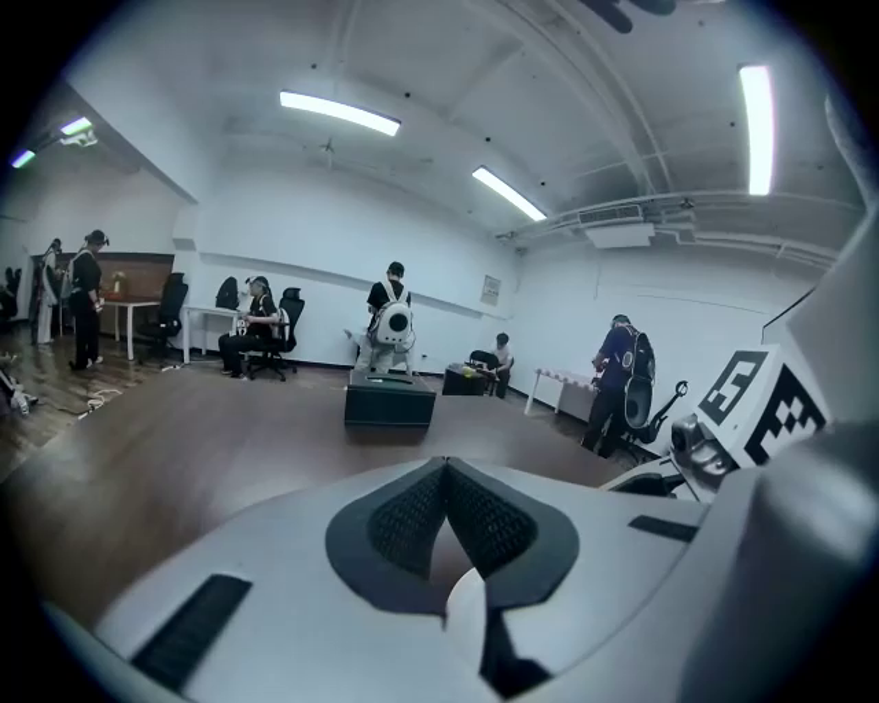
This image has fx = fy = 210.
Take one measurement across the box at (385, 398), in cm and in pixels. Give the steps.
Real size ≈ 21.6 cm
Edges: (347, 397), (434, 401)
Apparent size = √((434 − 347)² + (401 − 397)²) = 87 px
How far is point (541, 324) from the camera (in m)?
4.064
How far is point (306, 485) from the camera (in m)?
0.268
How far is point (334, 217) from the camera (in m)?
2.786
